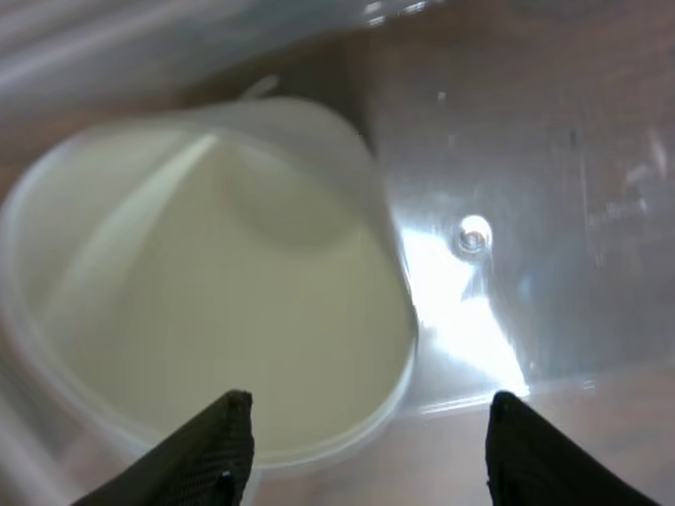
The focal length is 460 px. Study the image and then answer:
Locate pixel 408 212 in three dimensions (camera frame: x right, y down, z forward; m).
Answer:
(0.026, -0.014, 0.164)

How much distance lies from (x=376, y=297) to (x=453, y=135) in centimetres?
6.5

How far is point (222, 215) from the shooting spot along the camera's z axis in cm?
16.5

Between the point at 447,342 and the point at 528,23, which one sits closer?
the point at 528,23

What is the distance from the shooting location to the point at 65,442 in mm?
243

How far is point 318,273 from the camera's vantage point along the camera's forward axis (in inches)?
6.72

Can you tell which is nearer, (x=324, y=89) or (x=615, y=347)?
(x=324, y=89)

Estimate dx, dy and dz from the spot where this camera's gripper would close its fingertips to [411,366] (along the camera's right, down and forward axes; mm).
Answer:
(27, 14, 96)

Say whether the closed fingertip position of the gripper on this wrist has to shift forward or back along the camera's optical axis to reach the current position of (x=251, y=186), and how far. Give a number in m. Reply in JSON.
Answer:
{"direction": "forward", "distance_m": 0.065}

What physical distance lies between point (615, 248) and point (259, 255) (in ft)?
0.427

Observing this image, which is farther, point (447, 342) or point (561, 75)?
point (447, 342)

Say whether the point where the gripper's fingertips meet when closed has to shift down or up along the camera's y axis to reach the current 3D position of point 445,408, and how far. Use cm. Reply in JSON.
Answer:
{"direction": "down", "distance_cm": 3.7}

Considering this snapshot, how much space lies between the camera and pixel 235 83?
15.2 centimetres

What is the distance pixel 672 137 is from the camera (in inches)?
5.58

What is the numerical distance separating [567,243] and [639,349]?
6.1cm

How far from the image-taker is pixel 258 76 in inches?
5.91

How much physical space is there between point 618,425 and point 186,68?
0.757 ft

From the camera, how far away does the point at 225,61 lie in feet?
0.491

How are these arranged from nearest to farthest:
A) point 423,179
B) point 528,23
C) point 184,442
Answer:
point 184,442 < point 528,23 < point 423,179

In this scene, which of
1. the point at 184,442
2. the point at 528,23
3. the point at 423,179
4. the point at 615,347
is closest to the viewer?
the point at 184,442

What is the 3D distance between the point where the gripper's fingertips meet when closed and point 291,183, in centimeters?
8.8

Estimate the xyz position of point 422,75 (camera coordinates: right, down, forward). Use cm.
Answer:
(2.7, -5.6, 14.3)

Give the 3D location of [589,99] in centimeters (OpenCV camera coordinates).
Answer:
(8.0, -4.9, 14.0)

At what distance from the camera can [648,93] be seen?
0.450 ft

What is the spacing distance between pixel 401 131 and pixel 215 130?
0.061 meters

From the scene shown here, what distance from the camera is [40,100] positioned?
0.538 feet
